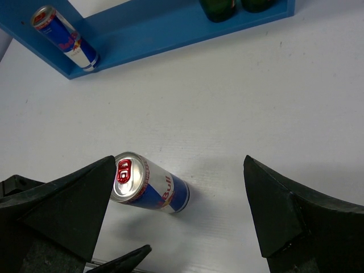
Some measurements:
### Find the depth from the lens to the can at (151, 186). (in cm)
From the lens, the can at (151, 186) is about 22.6 cm away.

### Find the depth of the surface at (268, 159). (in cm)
From the lens, the surface at (268, 159) is about 31.1 cm away.

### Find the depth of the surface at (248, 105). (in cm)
From the lens, the surface at (248, 105) is about 35.3 cm away.

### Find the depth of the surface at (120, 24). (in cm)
From the lens, the surface at (120, 24) is about 54.4 cm away.

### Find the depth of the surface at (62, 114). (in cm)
From the lens, the surface at (62, 114) is about 50.4 cm away.

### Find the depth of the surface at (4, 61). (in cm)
From the lens, the surface at (4, 61) is about 70.6 cm away.

